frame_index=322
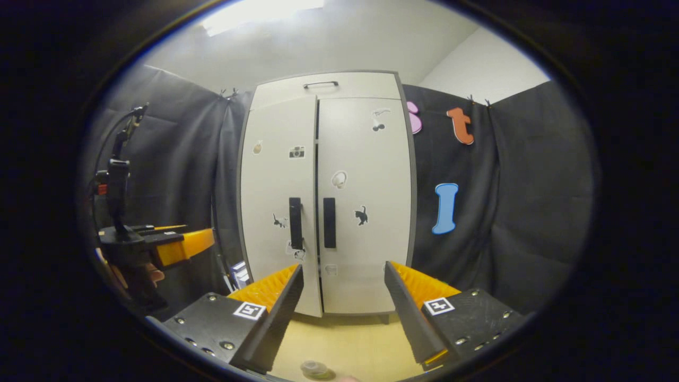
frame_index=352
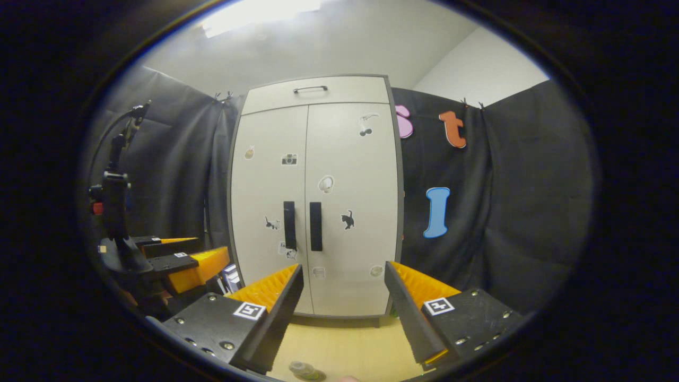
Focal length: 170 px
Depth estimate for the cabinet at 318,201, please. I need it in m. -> around 0.437 meters
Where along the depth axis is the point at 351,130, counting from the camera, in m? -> around 0.434 meters
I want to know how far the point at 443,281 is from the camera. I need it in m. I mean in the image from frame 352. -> around 0.844 meters
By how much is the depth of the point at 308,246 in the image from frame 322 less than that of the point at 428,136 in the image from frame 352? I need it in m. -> 0.393 meters
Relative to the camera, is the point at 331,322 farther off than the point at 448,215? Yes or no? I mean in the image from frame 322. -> no
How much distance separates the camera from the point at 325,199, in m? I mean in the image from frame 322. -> around 0.431 meters
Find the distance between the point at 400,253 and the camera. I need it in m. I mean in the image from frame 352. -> around 0.425 meters
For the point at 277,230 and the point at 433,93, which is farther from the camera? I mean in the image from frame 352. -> the point at 433,93
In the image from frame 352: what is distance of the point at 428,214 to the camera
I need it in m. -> around 0.836 meters
